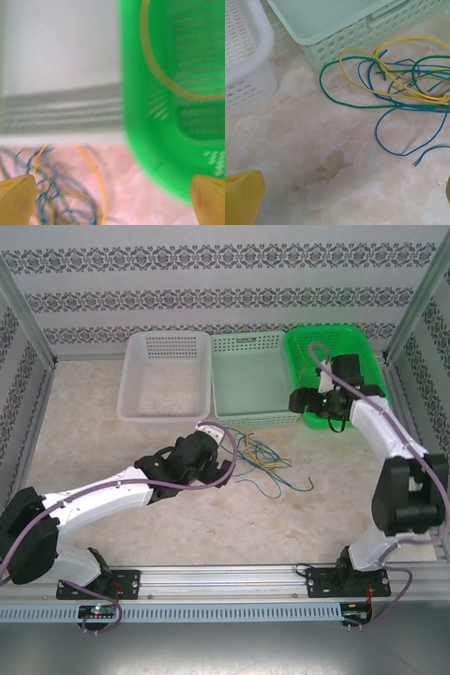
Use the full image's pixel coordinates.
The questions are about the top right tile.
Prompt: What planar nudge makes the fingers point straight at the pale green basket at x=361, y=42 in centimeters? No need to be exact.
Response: 1 centimeter to the right / 5 centimeters up

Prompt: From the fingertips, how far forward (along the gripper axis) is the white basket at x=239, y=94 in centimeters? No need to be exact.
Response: 13 centimeters

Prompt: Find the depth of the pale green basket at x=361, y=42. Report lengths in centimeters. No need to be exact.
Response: 27 centimeters

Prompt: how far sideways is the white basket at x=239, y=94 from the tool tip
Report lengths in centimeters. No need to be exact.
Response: 13 centimeters to the left

